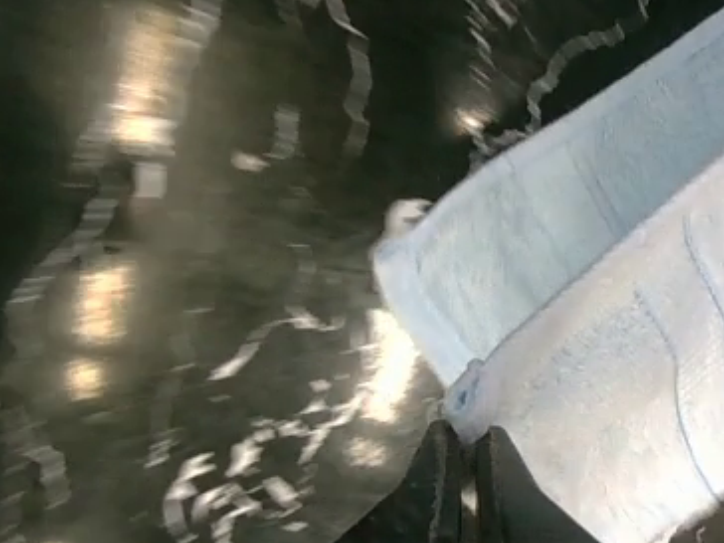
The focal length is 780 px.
Length of the straight line joining the surface at (x=464, y=146) and the surface at (x=458, y=60) (mm)? Use a full sentence. Answer: A string stretched from the surface at (x=464, y=146) to the surface at (x=458, y=60) would measure 27 millimetres.
Report the depth value at the surface at (x=528, y=195). Use mm. Use a full sentence. Answer: In camera coordinates, the surface at (x=528, y=195) has a depth of 263 millimetres.
depth from camera for the surface at (x=205, y=305)
Use mm. Use a full sentence. Answer: The surface at (x=205, y=305) lies at roughly 285 millimetres from the camera.
how far away is the surface at (x=464, y=146) from the camera in this shot
Use mm. Use a full sentence. Answer: By my estimate, the surface at (x=464, y=146) is 265 millimetres from the camera.
